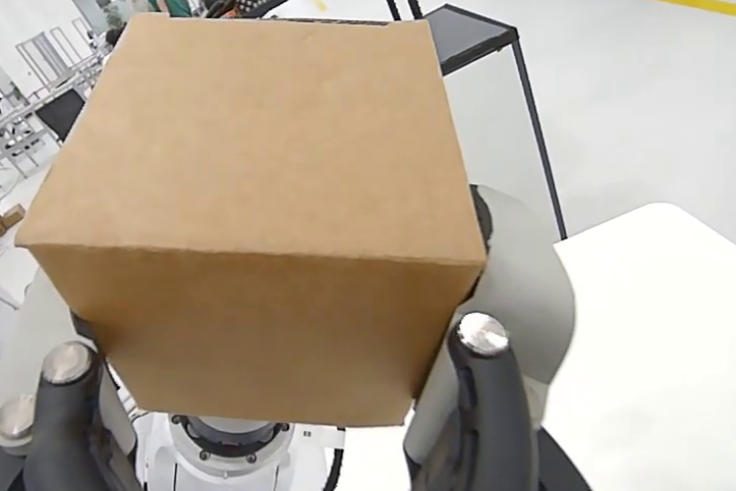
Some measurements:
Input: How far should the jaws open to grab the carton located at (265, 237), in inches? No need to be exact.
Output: 3 in
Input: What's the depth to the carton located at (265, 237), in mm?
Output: 81 mm
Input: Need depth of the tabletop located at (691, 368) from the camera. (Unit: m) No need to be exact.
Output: 0.52 m
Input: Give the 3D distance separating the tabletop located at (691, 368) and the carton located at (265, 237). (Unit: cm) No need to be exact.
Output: 64 cm
